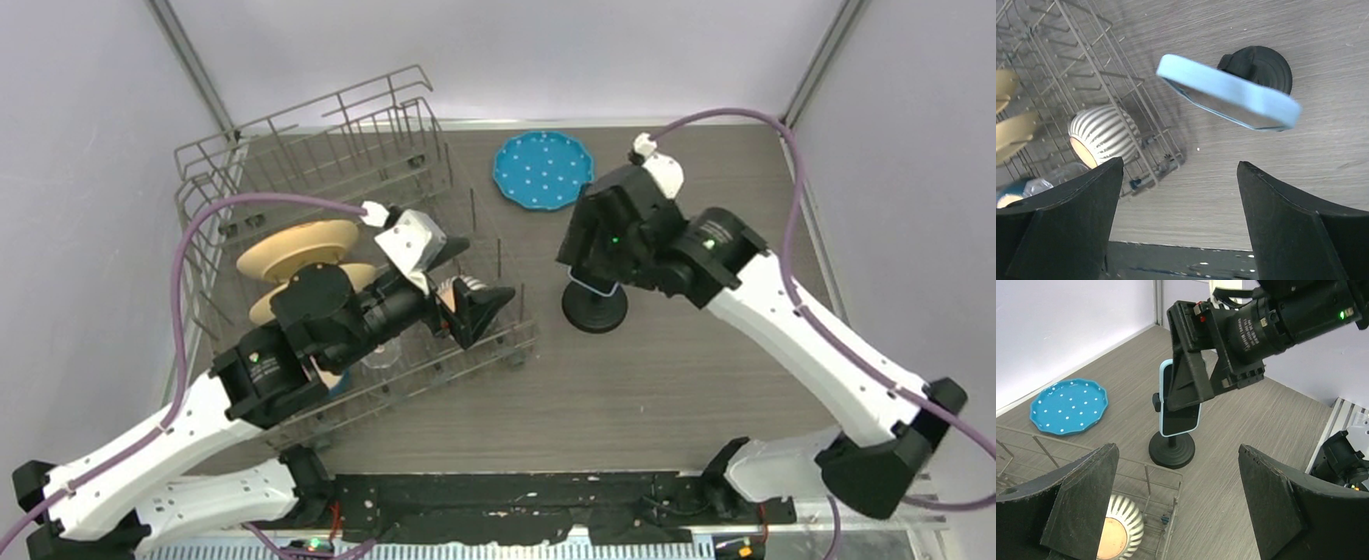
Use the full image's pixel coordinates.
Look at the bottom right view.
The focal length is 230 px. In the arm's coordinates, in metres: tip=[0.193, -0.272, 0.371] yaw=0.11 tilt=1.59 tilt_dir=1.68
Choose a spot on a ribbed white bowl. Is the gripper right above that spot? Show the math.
Ribbed white bowl: pixel (1116, 537)
Going straight down, the gripper lands at: (1171, 557)
Gap right in the picture: about -0.079 m
Gap up in the picture: about 0.002 m
Picture right, in the arm's axes = (cos(yaw), sin(yaw)) = (cos(0.11), sin(0.11)) = (0.994, 0.110)
Picture up, in the arm's axes = (-sin(yaw), cos(yaw)) = (-0.110, 0.994)
Move = gap right * picture right + gap up * picture up = -0.079 * (0.994, 0.110) + 0.002 * (-0.110, 0.994) = (-0.079, -0.007) m
Target = tip + move = (0.193, -0.272) + (-0.079, -0.007) = (0.114, -0.279) m
Distance to move = sqrt((-0.079)^2 + (-0.007)^2) = 0.079 m
Lined up (within 0.02 m)? 0.079 >= 0.02, so no
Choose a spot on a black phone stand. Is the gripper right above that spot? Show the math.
Black phone stand: pixel (1172, 449)
Going straight down, the gripper lands at: (1171, 557)
Gap right in the picture: about -0.005 m
Gap up in the picture: about 0.219 m
Picture right, in the arm's axes = (cos(yaw), sin(yaw)) = (cos(0.11), sin(0.11)) = (0.994, 0.110)
Picture up, in the arm's axes = (-sin(yaw), cos(yaw)) = (-0.110, 0.994)
Move = gap right * picture right + gap up * picture up = -0.005 * (0.994, 0.110) + 0.219 * (-0.110, 0.994) = (-0.029, 0.217) m
Target = tip + move = (0.193, -0.272) + (-0.029, 0.217) = (0.164, -0.055) m
Distance to move = sqrt((-0.029)^2 + 0.217^2) = 0.219 m
Lined up (within 0.02 m)? 0.219 >= 0.02, so no
